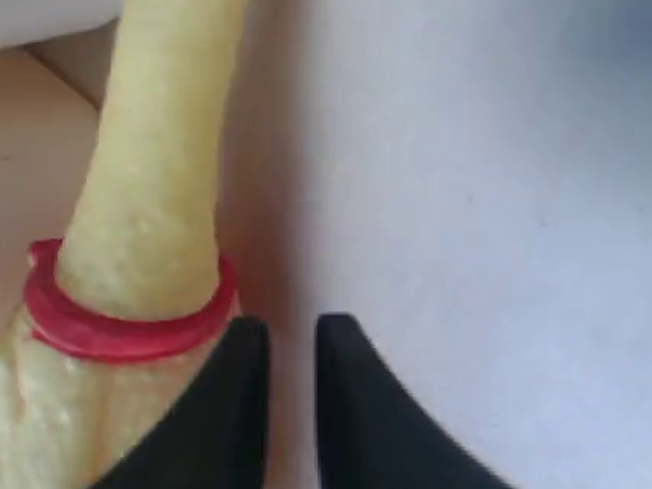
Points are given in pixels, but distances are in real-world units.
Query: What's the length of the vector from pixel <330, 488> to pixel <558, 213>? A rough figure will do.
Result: I get 69 millimetres.
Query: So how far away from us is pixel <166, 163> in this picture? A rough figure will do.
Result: Depth: 161 millimetres.
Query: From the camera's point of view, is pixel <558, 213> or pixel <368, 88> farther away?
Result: Pixel <368, 88> is further.
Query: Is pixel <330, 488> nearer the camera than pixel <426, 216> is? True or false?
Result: True
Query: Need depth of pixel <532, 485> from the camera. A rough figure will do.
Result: Estimated at 171 millimetres.
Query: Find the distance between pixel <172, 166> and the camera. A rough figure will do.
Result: The camera is 162 millimetres from pixel <172, 166>.
